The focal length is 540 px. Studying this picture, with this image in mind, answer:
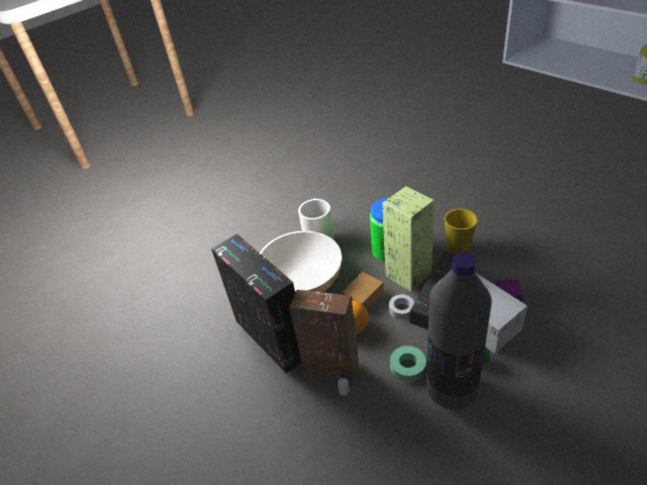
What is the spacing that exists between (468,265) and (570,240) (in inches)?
22.10

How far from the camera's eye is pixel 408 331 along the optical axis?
1.032 m

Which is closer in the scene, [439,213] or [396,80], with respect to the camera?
[439,213]

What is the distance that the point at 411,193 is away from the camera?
1.022 meters

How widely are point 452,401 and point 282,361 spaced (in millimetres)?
301

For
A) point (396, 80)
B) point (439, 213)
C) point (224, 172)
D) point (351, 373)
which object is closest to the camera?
point (351, 373)

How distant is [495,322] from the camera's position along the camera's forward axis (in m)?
0.941

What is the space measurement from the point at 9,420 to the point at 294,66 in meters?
1.464

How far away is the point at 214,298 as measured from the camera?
1153 mm

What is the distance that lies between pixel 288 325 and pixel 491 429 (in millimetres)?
374

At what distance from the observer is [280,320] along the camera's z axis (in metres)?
0.904

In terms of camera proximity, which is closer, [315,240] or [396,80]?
[315,240]

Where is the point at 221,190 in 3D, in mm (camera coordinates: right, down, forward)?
(-273, -140, 1444)

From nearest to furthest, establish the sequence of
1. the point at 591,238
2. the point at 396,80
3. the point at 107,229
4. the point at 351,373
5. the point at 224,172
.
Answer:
the point at 351,373 → the point at 591,238 → the point at 107,229 → the point at 224,172 → the point at 396,80

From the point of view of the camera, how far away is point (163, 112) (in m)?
1.813

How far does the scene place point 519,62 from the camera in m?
1.781

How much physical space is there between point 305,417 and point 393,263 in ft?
1.170

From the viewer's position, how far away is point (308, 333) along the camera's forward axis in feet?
2.954

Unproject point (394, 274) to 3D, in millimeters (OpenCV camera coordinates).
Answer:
(148, 66, 1115)

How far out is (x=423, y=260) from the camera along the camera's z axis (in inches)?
42.50

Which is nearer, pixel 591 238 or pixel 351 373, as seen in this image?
pixel 351 373

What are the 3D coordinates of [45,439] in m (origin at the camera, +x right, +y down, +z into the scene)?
(-0.490, 0.347, 0.948)

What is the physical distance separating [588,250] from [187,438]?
34.82 inches
